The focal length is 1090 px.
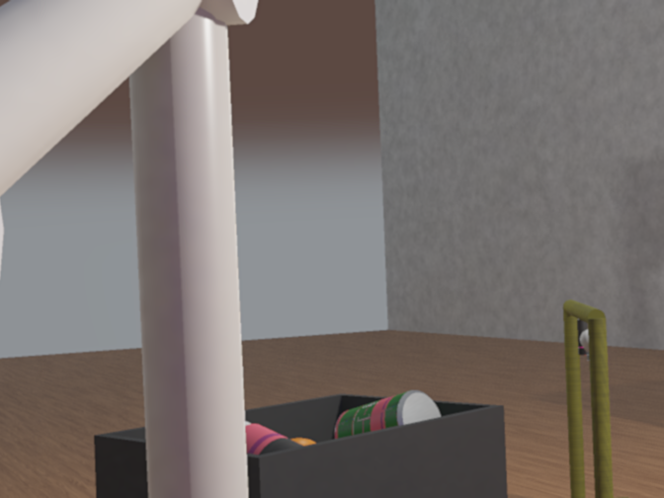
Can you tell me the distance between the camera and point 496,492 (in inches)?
48.54

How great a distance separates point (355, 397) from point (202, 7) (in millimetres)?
752

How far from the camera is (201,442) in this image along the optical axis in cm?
74.7

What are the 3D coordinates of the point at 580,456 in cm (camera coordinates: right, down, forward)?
(38.1, 31.9, 165.6)

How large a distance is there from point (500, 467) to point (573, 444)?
0.456 metres

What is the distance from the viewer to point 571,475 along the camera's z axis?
5.450ft

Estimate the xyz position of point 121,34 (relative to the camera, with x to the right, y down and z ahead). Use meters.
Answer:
(-0.115, -0.117, 0.596)

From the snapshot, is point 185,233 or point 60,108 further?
point 185,233

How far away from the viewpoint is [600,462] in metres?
1.339

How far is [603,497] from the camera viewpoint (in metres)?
1.338

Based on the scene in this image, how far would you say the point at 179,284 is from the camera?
74.4 centimetres

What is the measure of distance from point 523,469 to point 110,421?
1.292 meters

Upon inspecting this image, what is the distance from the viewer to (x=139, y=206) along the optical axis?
75.9cm

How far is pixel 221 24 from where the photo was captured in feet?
2.509

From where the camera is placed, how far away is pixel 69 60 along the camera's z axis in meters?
0.538

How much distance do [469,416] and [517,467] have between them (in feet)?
2.795

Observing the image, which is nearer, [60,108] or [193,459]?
[60,108]

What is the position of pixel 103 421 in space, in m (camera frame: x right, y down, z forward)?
(-0.602, 0.454, 2.880)

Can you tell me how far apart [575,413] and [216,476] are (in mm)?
1018

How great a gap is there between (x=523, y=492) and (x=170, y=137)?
4.033 ft
